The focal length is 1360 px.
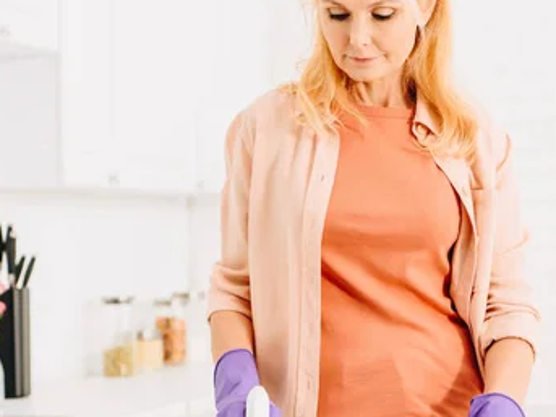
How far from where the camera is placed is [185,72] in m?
3.82

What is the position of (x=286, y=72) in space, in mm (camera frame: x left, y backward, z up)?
(-27, -4475, 447)

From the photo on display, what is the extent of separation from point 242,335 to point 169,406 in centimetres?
139

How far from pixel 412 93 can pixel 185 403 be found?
1.57 meters

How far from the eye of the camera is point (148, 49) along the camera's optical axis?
3596 millimetres

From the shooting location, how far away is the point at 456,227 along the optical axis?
5.85ft

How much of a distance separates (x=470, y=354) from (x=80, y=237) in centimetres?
220

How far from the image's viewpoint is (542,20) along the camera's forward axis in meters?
4.19

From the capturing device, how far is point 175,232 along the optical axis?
445 cm

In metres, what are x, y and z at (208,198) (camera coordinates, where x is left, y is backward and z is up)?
(0.23, -4.54, 0.03)

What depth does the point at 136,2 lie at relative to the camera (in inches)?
139

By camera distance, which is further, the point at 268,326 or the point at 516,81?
the point at 516,81

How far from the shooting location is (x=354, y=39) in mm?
1742

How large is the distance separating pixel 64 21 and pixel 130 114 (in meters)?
0.41

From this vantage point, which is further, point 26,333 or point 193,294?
point 193,294

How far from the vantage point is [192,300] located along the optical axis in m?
4.44

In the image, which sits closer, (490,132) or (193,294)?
(490,132)

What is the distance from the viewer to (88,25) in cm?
328

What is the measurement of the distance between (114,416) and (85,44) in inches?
35.7

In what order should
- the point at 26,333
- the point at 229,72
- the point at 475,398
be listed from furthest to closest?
the point at 229,72
the point at 26,333
the point at 475,398

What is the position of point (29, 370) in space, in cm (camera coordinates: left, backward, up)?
(61, -332, -40)

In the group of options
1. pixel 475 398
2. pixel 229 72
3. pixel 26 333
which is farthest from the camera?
pixel 229 72

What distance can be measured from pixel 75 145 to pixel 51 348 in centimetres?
72
